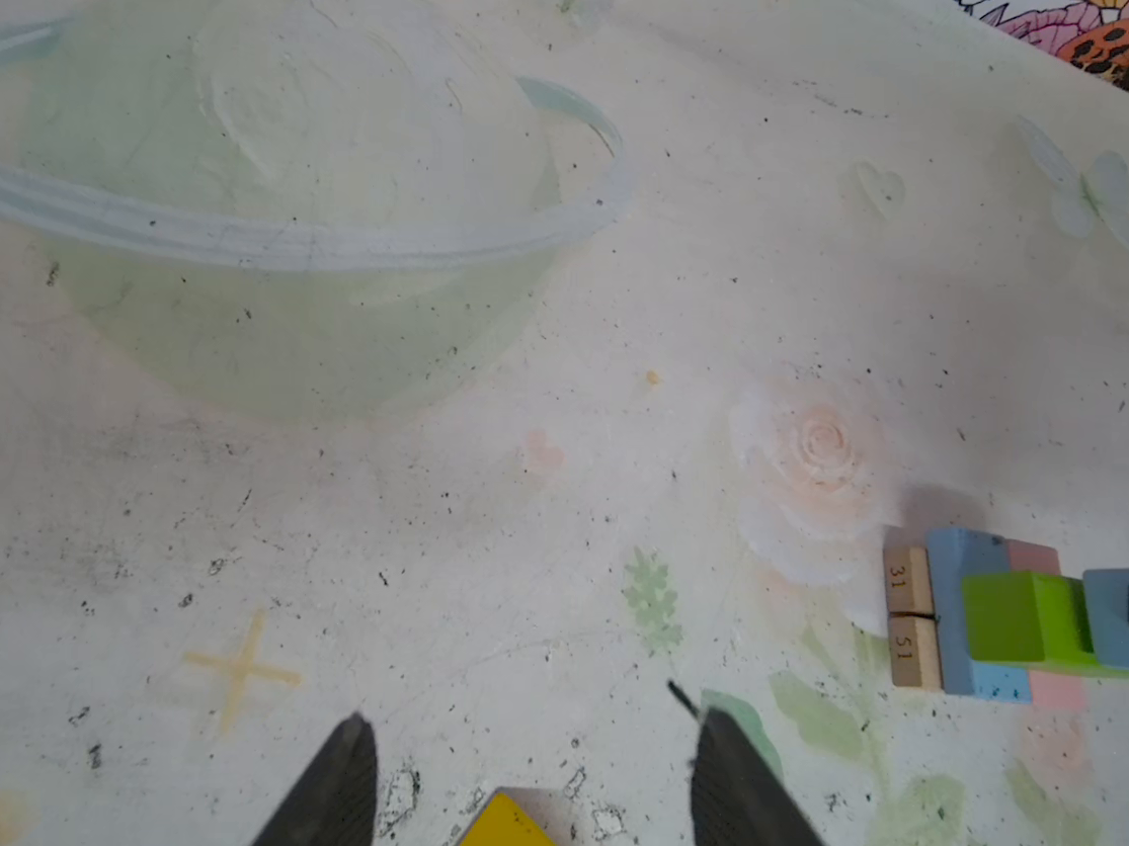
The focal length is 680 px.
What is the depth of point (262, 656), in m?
0.206
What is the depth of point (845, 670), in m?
0.273
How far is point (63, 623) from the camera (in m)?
0.192
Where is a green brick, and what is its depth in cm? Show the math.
Position in the image: (1025, 609)
Edges: (1056, 671), (1069, 578)
Size in pixels = √((1069 - 1056)² + (671 - 578)²) = 94 px
True size ≈ 3.2 cm
Distance = focal length · true size / size in pixels = 680 · 3.2 / 94 = 23.1 cm
